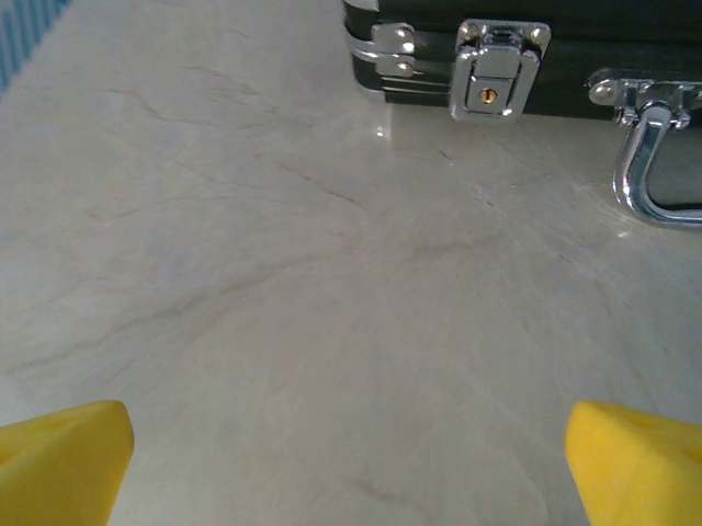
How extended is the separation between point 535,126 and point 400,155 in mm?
54

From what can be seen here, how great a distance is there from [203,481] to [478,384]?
95mm

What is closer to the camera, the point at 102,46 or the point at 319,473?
the point at 319,473

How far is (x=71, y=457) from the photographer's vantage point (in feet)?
0.248

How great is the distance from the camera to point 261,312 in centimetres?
15.7

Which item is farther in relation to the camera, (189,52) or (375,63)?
(189,52)

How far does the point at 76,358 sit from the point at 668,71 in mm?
220

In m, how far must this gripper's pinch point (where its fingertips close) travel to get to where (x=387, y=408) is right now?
0.050

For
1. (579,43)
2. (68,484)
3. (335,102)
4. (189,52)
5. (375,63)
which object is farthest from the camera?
(189,52)

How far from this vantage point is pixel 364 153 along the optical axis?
0.175 meters

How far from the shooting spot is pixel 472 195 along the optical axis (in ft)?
0.531

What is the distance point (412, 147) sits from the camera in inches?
6.80

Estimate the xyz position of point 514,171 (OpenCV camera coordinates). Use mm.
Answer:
(65, -35, 163)

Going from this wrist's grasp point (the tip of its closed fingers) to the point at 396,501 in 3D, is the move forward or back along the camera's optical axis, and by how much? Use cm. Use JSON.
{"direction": "forward", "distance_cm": 3.7}

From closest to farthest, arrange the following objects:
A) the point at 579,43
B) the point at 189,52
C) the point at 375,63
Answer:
the point at 579,43
the point at 375,63
the point at 189,52

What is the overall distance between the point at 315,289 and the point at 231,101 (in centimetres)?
10.0

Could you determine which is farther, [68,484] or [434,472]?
[434,472]

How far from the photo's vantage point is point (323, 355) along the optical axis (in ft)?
0.487

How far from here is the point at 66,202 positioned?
0.615ft

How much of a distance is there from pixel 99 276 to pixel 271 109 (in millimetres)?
101

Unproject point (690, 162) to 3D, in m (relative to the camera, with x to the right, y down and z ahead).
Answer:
(0.124, -0.037, 0.153)

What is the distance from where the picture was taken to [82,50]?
0.725 feet

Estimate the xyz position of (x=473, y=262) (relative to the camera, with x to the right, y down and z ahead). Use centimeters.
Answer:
(4.5, -0.1, 15.3)

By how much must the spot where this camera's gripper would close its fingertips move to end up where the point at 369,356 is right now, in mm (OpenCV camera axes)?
(7, -4, 53)

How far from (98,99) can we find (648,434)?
0.802 feet

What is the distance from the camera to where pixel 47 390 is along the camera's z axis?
0.157 m

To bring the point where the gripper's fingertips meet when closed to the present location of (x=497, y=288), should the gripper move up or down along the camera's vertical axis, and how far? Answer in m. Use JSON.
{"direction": "up", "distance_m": 0.027}
